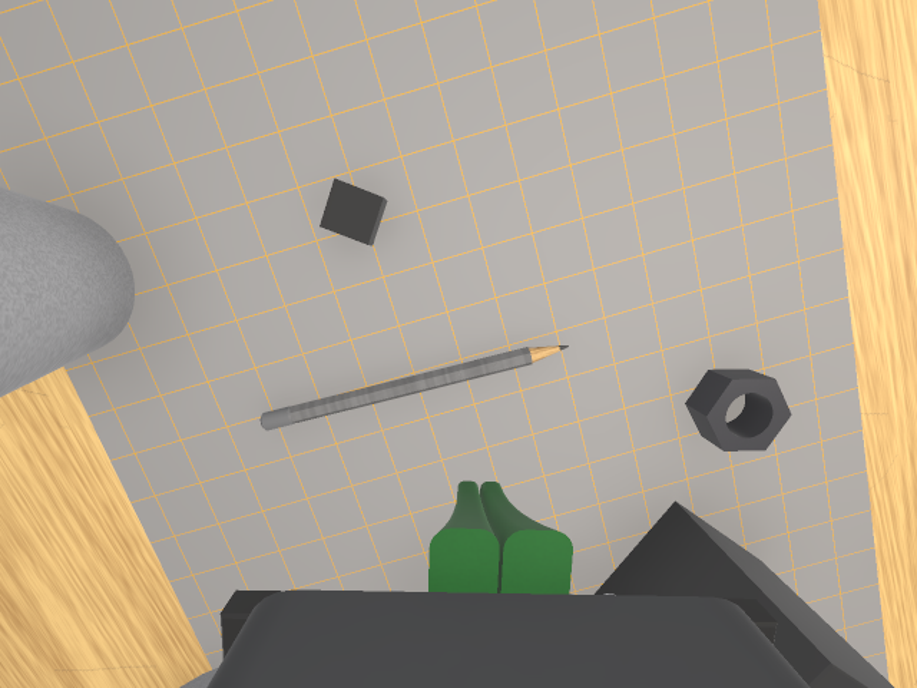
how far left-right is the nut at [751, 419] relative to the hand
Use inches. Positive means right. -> 5.0
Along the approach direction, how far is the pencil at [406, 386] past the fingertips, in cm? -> 6.5
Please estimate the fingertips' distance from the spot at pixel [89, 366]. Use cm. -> 18.0
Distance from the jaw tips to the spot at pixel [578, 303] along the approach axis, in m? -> 0.073
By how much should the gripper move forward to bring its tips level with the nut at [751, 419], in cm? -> 6.8
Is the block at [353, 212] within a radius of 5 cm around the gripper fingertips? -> no
